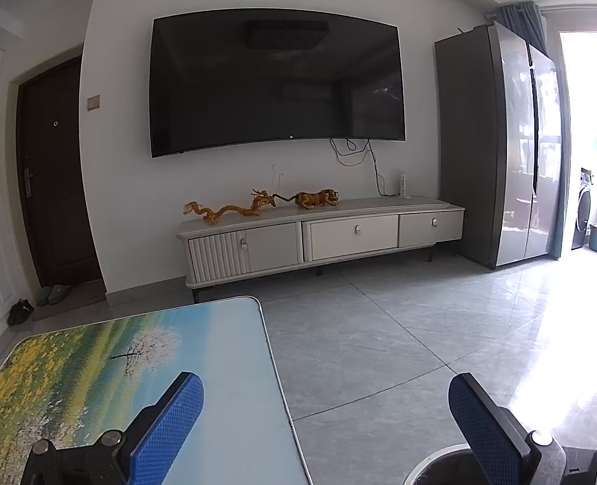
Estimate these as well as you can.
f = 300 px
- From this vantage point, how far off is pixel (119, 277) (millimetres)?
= 1606
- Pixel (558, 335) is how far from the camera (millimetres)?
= 939
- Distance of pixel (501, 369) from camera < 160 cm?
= Yes
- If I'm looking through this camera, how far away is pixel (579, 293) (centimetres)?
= 127.2
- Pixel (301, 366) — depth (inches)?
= 39.3
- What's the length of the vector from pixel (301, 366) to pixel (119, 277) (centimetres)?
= 132.0
